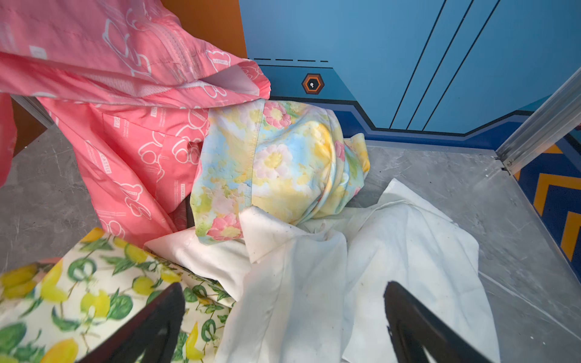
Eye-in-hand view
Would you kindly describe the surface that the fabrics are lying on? The fabrics are lying on a plain grey surface.
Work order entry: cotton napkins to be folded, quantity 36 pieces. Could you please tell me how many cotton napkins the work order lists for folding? The work order lists 36 pieces.
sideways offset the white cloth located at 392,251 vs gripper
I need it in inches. right 4.7 inches
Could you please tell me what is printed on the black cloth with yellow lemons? The lemon-print cloth is white, not black.
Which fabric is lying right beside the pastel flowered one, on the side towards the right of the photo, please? The plain white cloth.
